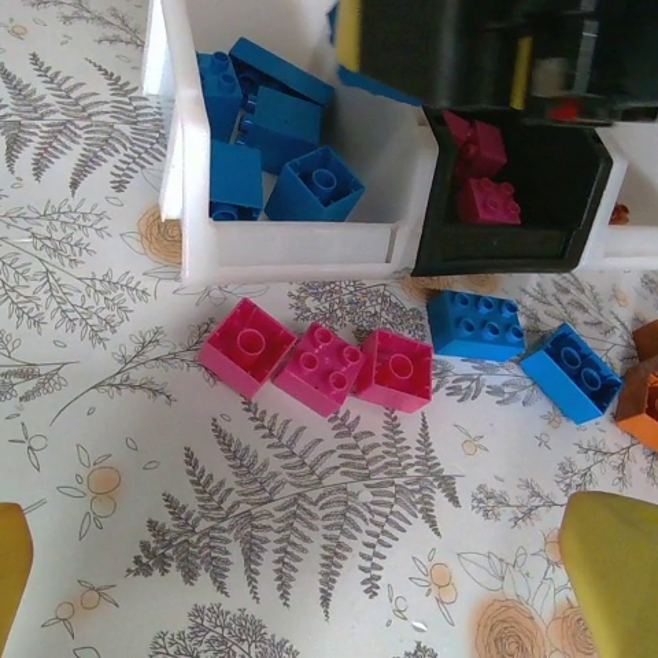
(1) Which way should a wrist camera swing, right or left, to re-center its view from the blue lego @ (564,366) to the pink lego @ (324,366)?
Solution: left
(2) If the blue lego @ (564,366) started tipping sideways toward the pink lego @ (324,366), which side of the blue lego @ (564,366), right or left as the camera sees it, would need a brace?
Solution: left
